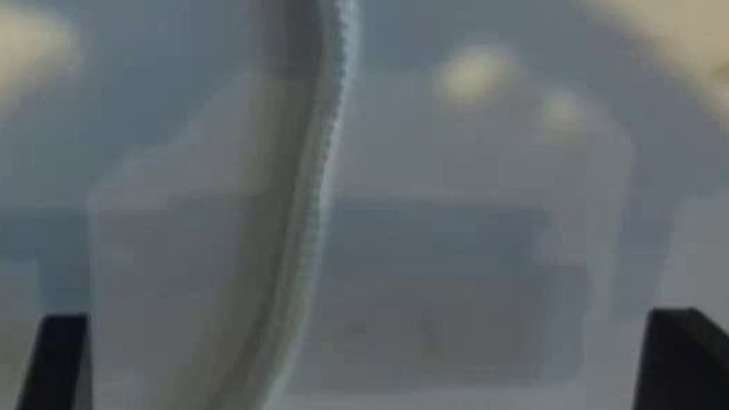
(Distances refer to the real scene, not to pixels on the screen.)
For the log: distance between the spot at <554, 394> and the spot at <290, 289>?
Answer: 0.052m
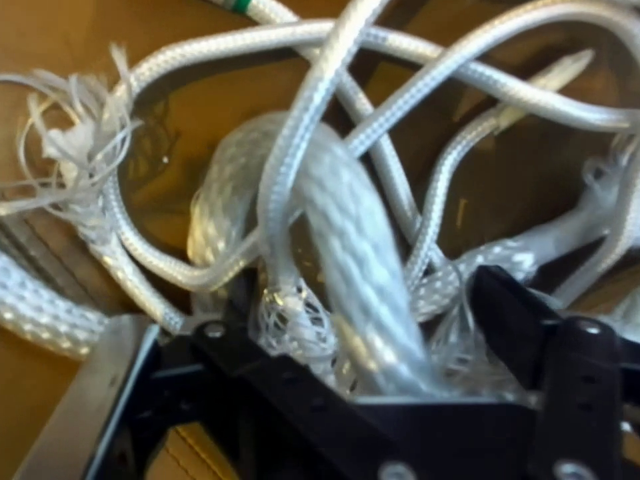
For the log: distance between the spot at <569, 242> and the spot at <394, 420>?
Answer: 0.103m
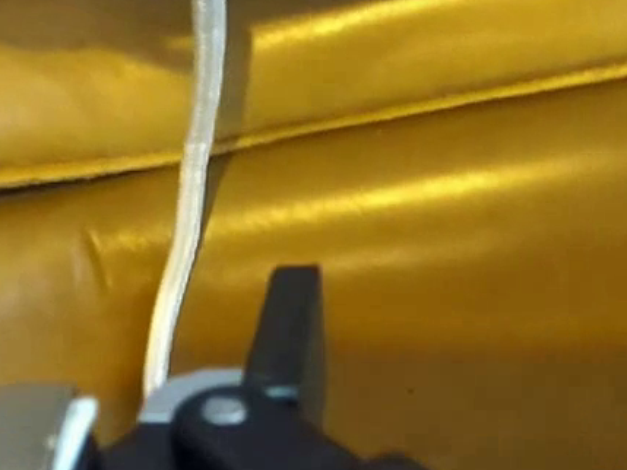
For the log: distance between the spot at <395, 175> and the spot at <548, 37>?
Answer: 0.064m
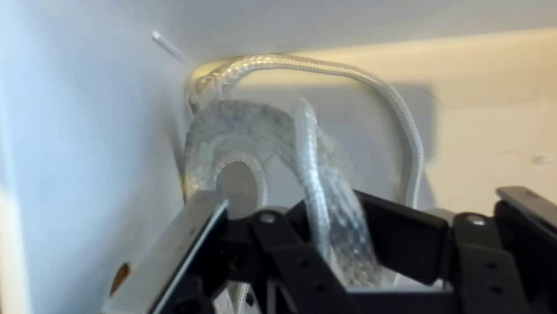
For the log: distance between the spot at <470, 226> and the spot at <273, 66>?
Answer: 0.145m
